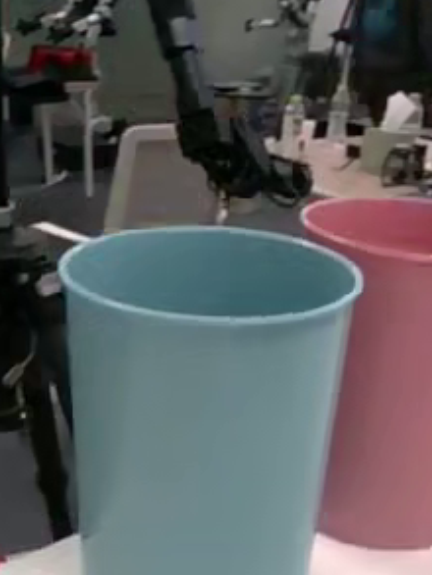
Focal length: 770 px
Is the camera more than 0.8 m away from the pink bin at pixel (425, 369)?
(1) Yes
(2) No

2

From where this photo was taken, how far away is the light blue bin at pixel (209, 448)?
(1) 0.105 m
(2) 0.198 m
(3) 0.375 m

3

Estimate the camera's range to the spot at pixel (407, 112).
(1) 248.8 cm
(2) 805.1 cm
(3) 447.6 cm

1

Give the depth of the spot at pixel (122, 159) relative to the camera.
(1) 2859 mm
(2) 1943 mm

2

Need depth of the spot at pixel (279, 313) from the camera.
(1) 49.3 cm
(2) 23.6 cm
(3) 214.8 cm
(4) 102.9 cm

1

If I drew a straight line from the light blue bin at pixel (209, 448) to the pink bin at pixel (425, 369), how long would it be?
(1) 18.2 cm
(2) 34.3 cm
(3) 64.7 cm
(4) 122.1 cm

1

